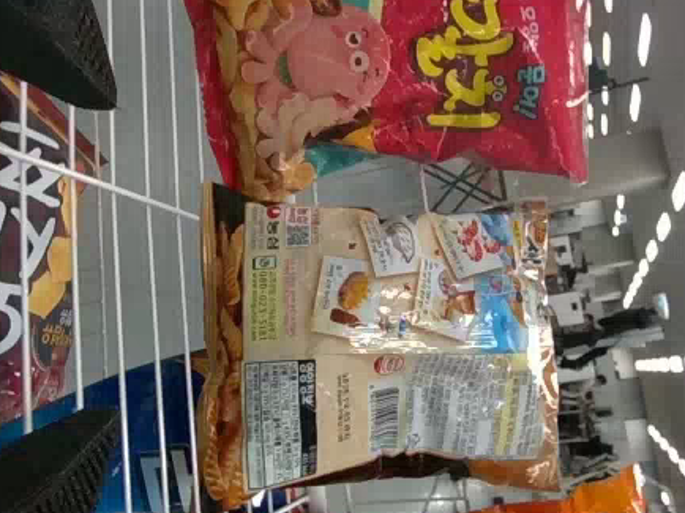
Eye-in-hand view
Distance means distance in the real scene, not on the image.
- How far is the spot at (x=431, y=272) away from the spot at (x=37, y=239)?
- 10.5 inches
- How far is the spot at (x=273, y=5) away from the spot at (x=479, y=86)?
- 4.8 inches
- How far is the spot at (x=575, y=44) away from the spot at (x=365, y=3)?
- 4.8 inches
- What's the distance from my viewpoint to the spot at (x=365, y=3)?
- 12.9 inches
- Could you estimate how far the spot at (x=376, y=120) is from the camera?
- 14.1 inches
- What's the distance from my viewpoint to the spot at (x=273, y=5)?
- 12.9 inches
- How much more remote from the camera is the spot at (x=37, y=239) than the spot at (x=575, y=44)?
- 2.8 inches
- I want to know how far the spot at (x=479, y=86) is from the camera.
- 14.0 inches
